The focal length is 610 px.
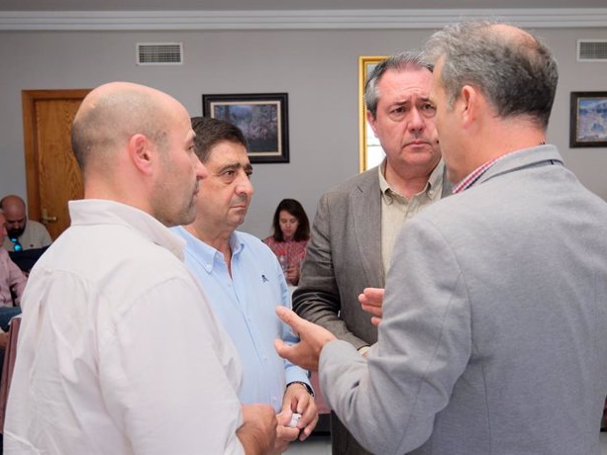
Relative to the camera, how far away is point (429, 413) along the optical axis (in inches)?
36.9

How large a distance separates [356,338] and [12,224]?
528cm

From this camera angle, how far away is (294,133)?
6882mm

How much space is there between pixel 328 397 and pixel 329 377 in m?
0.03

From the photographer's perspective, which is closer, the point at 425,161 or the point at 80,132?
the point at 80,132

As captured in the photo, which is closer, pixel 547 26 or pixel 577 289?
pixel 577 289

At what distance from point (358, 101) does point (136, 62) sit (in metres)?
2.50

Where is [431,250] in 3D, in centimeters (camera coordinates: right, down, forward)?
(19, 3, 91)

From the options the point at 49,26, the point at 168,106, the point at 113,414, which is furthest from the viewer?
the point at 49,26

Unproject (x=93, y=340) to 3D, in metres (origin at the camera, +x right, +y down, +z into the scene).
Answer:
(-0.32, 0.17, 0.94)

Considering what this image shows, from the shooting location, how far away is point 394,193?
5.74ft

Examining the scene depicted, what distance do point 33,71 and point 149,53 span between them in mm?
1268

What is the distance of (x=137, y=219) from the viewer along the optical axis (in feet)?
3.54

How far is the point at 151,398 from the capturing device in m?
0.92

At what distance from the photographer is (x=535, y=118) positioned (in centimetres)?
101

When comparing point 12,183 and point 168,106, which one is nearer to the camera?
point 168,106

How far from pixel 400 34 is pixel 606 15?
89.9 inches

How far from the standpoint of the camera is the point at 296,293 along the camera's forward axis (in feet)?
6.06

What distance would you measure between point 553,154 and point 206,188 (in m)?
0.99

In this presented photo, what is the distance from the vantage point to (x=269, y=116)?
6814 millimetres

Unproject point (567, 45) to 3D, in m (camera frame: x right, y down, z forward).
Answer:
(3.00, -2.06, 6.87)

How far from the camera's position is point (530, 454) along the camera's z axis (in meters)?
0.97

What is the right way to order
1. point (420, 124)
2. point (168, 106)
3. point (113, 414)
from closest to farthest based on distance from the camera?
point (113, 414) → point (168, 106) → point (420, 124)
